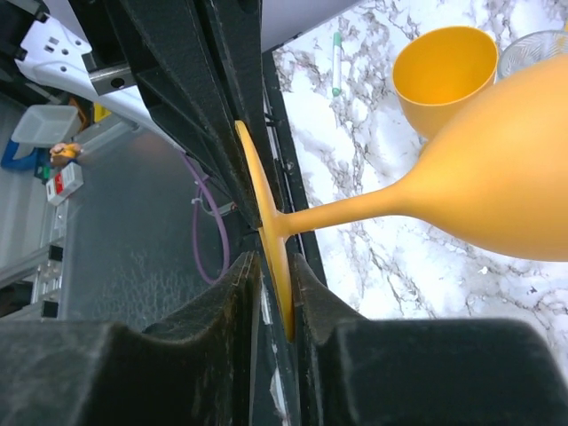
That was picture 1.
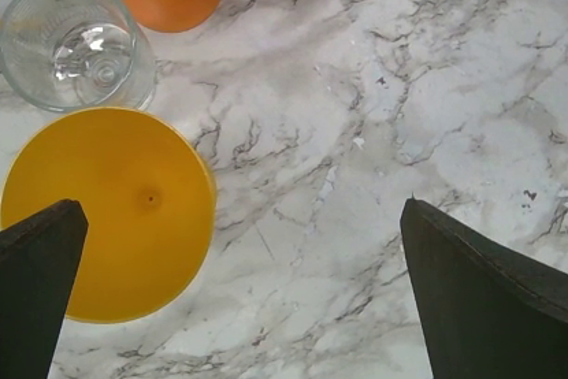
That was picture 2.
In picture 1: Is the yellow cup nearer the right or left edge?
right

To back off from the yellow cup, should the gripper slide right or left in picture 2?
right

